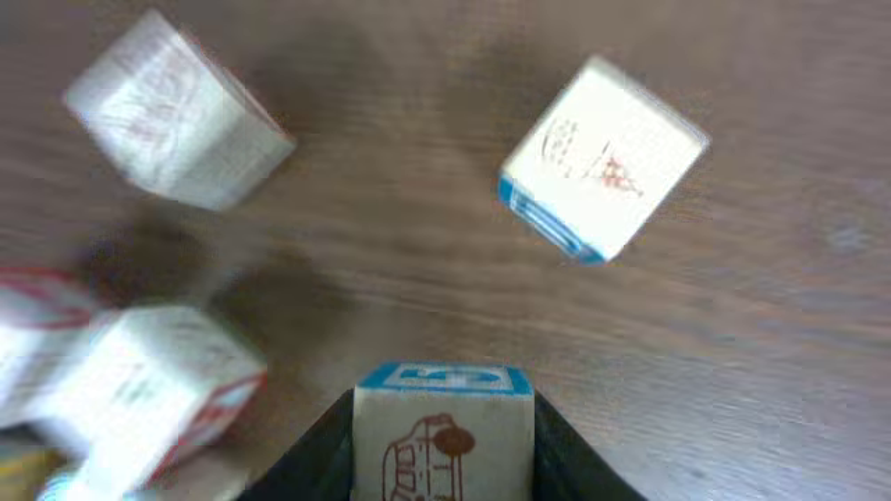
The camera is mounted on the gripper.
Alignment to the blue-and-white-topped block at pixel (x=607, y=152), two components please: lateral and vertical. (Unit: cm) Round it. right: 4 cm; up: 5 cm
